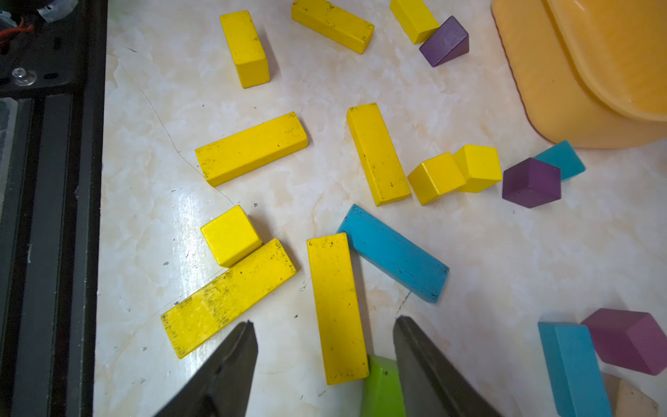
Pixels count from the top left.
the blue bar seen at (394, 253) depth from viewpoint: 185 millimetres.
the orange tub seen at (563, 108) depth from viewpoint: 218 millimetres.
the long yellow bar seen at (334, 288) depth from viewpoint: 164 millimetres.
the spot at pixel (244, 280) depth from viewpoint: 168 millimetres.
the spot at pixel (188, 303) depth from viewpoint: 161 millimetres.
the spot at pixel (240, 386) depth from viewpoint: 81 millimetres.
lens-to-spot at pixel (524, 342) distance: 190 millimetres.
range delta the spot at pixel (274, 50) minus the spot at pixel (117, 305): 83 millimetres.
